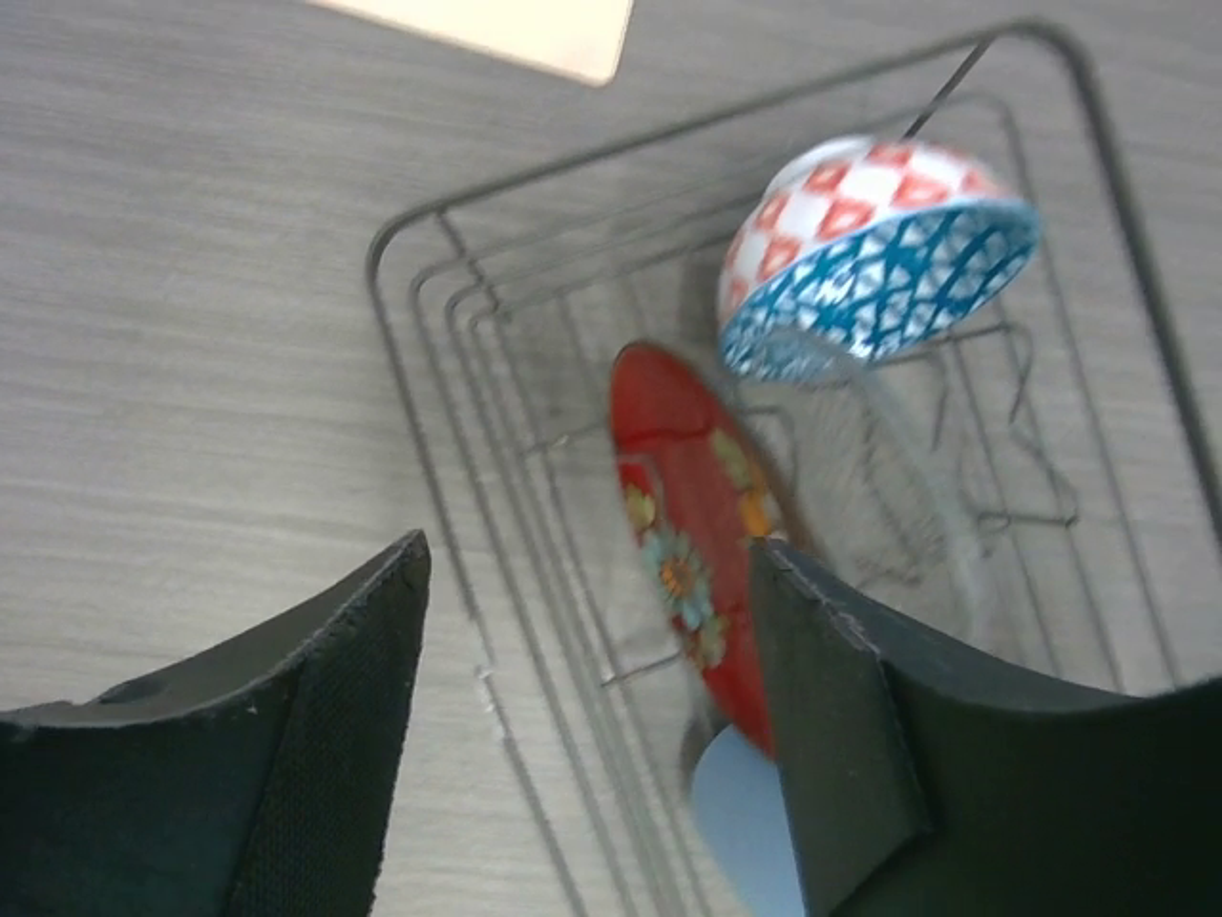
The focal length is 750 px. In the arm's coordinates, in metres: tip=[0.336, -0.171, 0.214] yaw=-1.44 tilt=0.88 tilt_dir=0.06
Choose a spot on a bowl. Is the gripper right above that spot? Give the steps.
Bowl: pixel (875, 243)
Where the gripper would land: (560, 501)
Offset right in the picture ≈ 0.095 m
Offset up in the picture ≈ 0.087 m
Picture right, in the arm's axes = (cos(yaw), sin(yaw)) = (cos(-1.44), sin(-1.44)) = (0.130, -0.991)
Picture up, in the arm's axes = (-sin(yaw), cos(yaw)) = (0.991, 0.130)
Move = offset right × picture right + offset up × picture up = 0.095 × (0.130, -0.991) + 0.087 × (0.991, 0.130) = (0.099, -0.083) m
New position = tip + move = (0.336, -0.171) + (0.099, -0.083) = (0.435, -0.254) m
Distance to move = √(0.099² + (-0.083)²) = 0.129 m
Lined up (within 0.02 m)? 0.129 ≥ 0.02, so no
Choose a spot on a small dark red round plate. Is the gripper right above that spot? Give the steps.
Small dark red round plate: pixel (680, 482)
Where the gripper would land: (560, 501)
Offset right in the picture ≈ 0.044 m
Offset up in the picture ≈ 0.010 m
Picture right, in the arm's axes = (cos(yaw), sin(yaw)) = (cos(-1.44), sin(-1.44)) = (0.130, -0.991)
Picture up, in the arm's axes = (-sin(yaw), cos(yaw)) = (0.991, 0.130)
Move = offset right × picture right + offset up × picture up = 0.044 × (0.130, -0.991) + 0.010 × (0.991, 0.130) = (0.016, -0.042) m
New position = tip + move = (0.336, -0.171) + (0.016, -0.042) = (0.352, -0.213) m
Distance to move = √(0.016² + (-0.042)²) = 0.045 m
Lined up (within 0.02 m)? 0.045 ≥ 0.02, so no
